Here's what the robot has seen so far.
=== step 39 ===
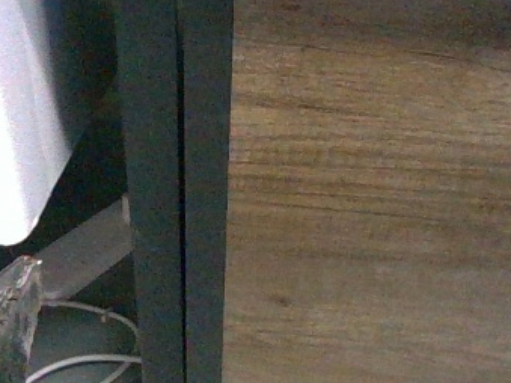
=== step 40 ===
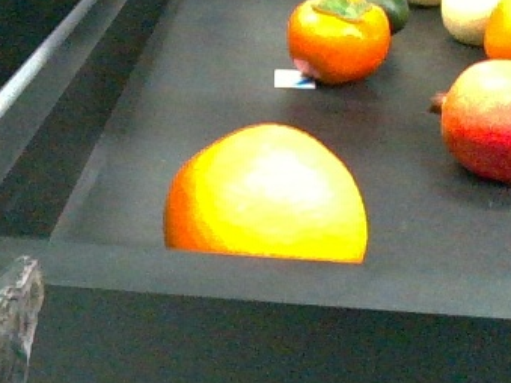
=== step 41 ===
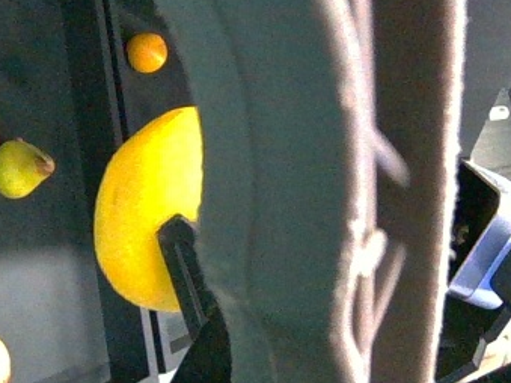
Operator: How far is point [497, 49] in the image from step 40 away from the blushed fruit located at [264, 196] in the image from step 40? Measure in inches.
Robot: 14.4
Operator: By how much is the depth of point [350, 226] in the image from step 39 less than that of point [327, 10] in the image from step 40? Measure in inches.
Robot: 3.5
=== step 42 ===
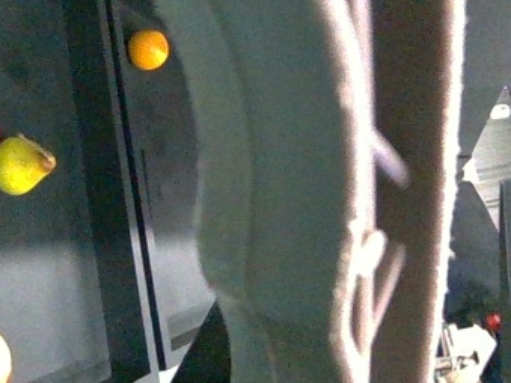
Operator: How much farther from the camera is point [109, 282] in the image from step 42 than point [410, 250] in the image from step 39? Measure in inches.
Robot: 18.8
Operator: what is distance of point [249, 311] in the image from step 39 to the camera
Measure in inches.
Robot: 18.5
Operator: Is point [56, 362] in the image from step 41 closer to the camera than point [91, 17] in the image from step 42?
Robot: Yes.
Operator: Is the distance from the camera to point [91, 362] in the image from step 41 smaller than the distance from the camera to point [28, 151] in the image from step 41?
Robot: No.
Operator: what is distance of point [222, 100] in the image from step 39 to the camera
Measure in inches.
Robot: 13.9
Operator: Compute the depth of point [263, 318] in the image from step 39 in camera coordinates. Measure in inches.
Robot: 18.6
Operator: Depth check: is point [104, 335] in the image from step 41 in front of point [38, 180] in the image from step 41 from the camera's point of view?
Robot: No.
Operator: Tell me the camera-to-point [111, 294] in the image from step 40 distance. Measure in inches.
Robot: 8.3
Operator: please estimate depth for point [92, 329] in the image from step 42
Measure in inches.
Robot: 33.8
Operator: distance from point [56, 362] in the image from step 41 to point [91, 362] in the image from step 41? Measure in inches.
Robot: 3.0
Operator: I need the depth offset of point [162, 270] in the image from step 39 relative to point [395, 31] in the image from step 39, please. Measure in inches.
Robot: 4.8
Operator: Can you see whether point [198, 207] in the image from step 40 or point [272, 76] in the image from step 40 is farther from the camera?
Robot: point [272, 76] in the image from step 40
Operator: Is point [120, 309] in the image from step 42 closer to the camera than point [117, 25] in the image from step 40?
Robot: No.
